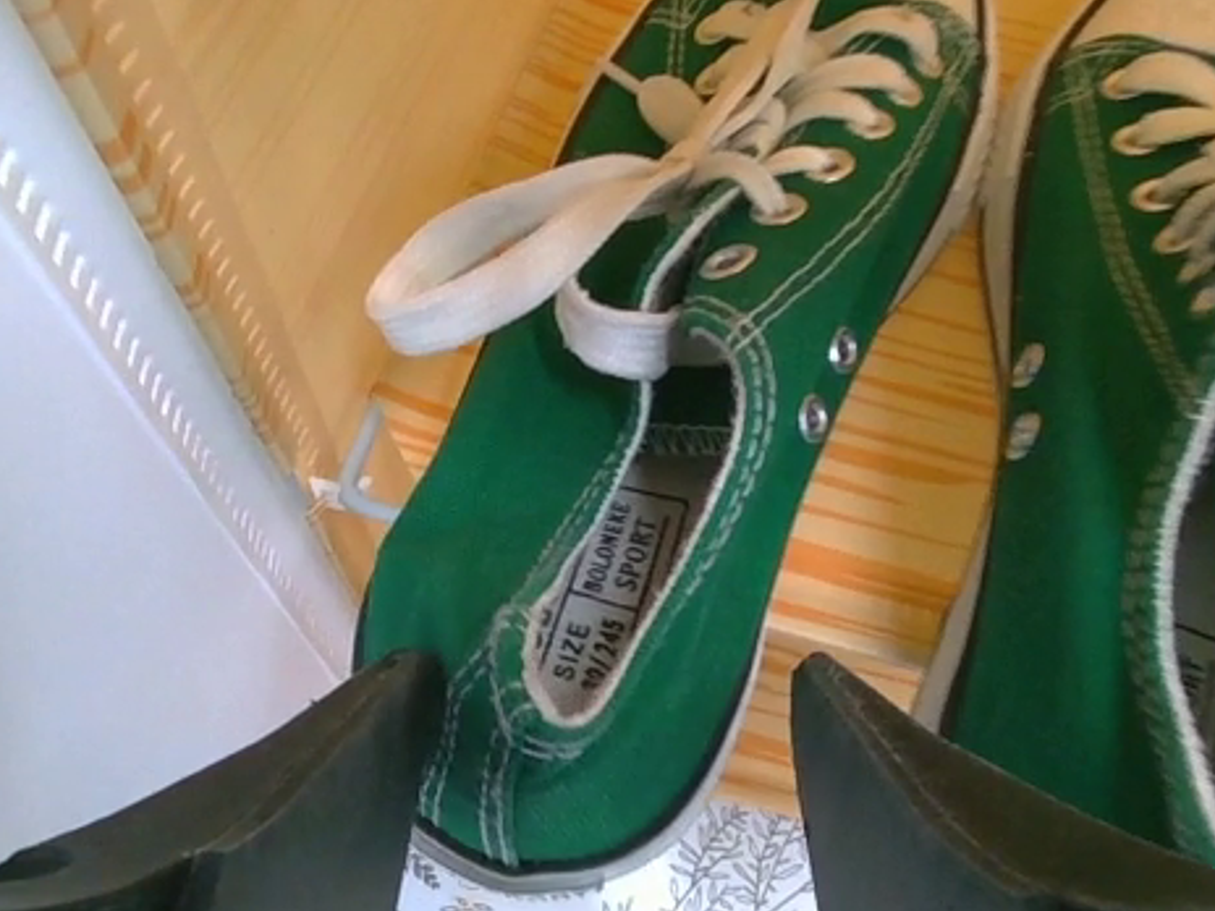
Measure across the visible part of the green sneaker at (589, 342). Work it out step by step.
Real size ≈ 7.8 cm
Edge pixels: (396, 257), (820, 445)
Size in pixels = √((820 - 396)² + (445 - 257)²) = 464 px
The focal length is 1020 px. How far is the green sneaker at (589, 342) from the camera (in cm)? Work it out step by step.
Distance from the camera = focal length · real size / size in pixels = 1020 · 7.8 / 464 = 17.1 cm
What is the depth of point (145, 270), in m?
0.13
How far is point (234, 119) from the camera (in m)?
0.14
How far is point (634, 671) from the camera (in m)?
0.14
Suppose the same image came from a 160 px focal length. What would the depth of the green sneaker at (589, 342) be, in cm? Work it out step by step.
Distance from the camera = focal length · real size / size in pixels = 160 · 7.8 / 464 = 2.7 cm
